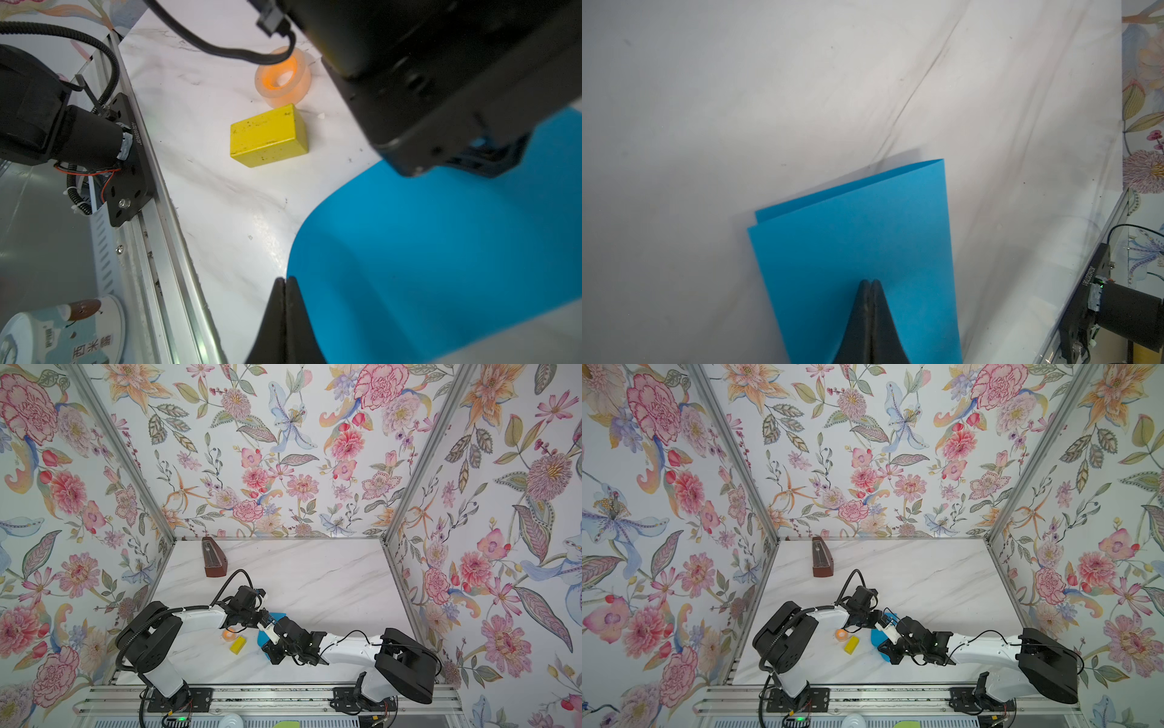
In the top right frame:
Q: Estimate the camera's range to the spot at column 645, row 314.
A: approx. 6.4 centimetres
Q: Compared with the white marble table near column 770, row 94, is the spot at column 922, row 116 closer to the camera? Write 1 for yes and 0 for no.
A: 0
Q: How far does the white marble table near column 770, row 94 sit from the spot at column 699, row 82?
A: approx. 2.1 centimetres
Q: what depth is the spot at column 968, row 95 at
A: approx. 14.0 centimetres
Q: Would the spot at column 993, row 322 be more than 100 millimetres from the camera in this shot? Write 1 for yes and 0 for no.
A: 1
